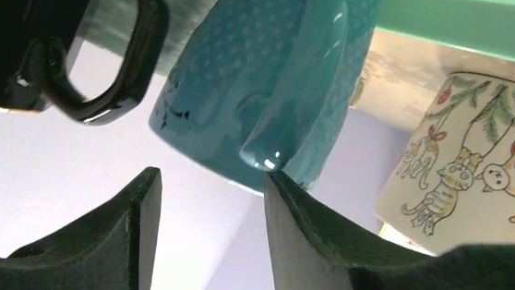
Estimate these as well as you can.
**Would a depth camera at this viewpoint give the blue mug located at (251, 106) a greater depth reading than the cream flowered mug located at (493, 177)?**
No.

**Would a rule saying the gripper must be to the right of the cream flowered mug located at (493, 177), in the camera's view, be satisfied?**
No.

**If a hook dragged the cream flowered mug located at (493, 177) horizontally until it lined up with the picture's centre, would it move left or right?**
Left.

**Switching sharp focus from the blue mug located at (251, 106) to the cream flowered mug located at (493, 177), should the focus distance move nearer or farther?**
Farther.

